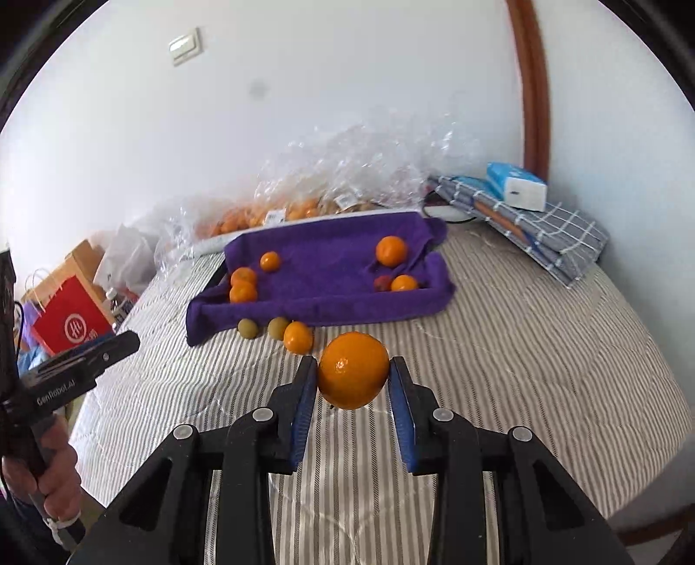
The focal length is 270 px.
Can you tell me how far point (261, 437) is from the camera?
0.227 feet

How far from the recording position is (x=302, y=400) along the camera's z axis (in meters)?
0.088

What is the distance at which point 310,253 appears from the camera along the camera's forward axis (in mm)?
428

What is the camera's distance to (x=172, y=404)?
24.8cm

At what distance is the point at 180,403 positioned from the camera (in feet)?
0.815

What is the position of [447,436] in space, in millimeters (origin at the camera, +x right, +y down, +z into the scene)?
(28, 42, 68)

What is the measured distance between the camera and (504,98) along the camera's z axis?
17.02 inches

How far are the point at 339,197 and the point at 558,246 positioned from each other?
39.9 centimetres

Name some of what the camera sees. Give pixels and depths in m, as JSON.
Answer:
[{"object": "small red fruit", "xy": [382, 283], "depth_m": 0.316}, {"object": "striped bed", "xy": [543, 370], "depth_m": 0.212}]

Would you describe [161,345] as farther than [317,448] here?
Yes

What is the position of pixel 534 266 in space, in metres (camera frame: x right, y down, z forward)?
(0.270, -0.043, 0.330)

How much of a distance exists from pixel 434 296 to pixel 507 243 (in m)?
0.219

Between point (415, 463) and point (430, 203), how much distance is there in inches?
19.21

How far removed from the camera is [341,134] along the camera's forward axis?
0.505 metres

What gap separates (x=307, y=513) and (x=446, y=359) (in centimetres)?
19.4

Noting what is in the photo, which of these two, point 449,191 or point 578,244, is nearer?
point 578,244

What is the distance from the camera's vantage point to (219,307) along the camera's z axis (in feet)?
1.040

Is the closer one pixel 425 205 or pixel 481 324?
pixel 481 324
